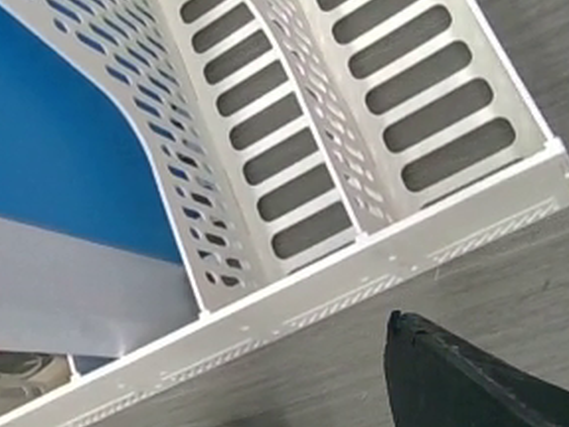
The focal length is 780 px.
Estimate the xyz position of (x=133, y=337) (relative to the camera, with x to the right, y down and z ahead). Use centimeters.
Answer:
(-7.0, 5.7, 35.2)

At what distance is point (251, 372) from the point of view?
43.4 cm

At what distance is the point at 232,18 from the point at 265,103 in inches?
2.45

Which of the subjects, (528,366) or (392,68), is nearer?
(528,366)

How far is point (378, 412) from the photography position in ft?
1.322

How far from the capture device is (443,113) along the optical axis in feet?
1.353

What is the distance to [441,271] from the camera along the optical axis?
15.81 inches

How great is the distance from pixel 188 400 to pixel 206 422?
0.017 meters

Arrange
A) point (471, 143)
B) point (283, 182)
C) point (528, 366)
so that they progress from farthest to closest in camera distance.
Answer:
point (283, 182) > point (471, 143) > point (528, 366)

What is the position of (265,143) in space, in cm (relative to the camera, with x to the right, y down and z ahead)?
(-1.2, -4.0, 44.8)

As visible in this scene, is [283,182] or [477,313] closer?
[477,313]

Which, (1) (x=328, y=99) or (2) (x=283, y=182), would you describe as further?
(2) (x=283, y=182)

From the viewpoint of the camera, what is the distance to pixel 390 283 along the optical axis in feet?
1.298

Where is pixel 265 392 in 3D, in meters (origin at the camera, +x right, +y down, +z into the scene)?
(-0.011, 0.099, 0.429)

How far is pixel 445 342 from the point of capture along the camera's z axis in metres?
0.125

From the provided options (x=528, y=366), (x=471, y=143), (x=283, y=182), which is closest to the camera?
(x=528, y=366)

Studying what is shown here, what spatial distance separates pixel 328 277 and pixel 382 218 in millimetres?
79

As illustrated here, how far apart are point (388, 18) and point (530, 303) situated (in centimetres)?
16.7

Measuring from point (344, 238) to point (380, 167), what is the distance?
0.042 m

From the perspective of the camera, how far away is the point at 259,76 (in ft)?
1.508

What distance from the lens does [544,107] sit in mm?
397

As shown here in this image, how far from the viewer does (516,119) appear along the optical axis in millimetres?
398
